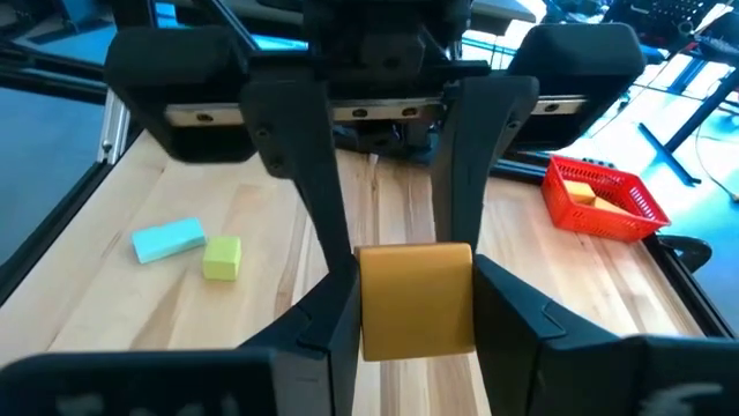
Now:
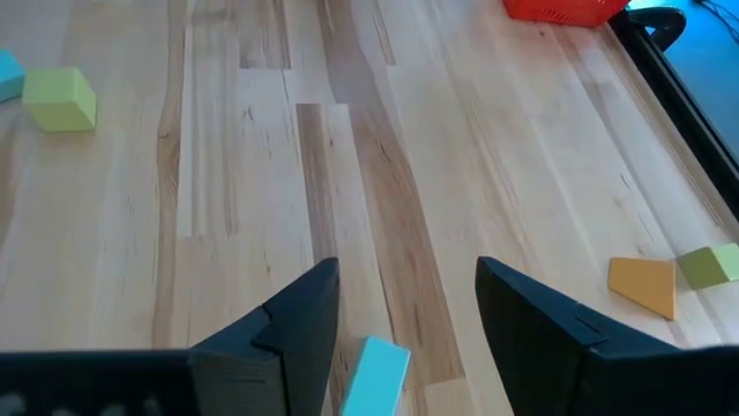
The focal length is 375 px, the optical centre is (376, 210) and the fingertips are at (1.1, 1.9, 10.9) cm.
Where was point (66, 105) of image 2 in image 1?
[228, 265]
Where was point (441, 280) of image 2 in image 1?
out of view
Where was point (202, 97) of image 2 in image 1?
[312, 266]
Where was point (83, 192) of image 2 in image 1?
[219, 329]
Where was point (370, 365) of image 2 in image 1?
out of view
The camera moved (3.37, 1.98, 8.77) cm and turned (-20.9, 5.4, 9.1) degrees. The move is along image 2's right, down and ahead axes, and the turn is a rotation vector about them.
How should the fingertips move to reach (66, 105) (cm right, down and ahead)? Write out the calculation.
Match in image 1: (228, 265)
Lens distortion: small
Without the rotation = (228, 265) rotated by (20.9, -5.4, -9.1) degrees = (185, 153)
Parallax in x = 185 - 66 = 119 px
Pixels from centre = 185 - 376 = -191 px
Depth = (focal length * move right - pixels from centre * move ahead) / parallax = (375 * 3.37 - (-191) * 8.77) / 119 = (1263.75 - (-1675.07)) / 119 = 2938.82 / 119 = 24.7 cm
Right of the camera ~ -20.8 cm
Down from the camera ~ -7.0 cm
Offset = (right, down, depth) - fingertips = (-20.8, -7.0, 24.7) - (1.1, 1.9, 10.9) = (-21.9, -8.9, 13.8) cm
Between the fingers? no
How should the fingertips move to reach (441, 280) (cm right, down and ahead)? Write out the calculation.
Match in image 1: out of view, so can't triangulate
Depth ~ 27.1 cm
Right of the camera = (x - centre x) * depth / focal length = (441 - 376) * 27.1 / 375 = 4.7 cm
Down from the camera = (y - centre y) * depth / focal length = (280 - 210) * 27.1 / 375 = 5.1 cm
Offset = (right, down, depth) - fingertips = (4.7, 5.1, 27.1) - (1.1, 1.9, 10.9) = (3.6, 3.2, 16.2) cm
Between the fingers? no
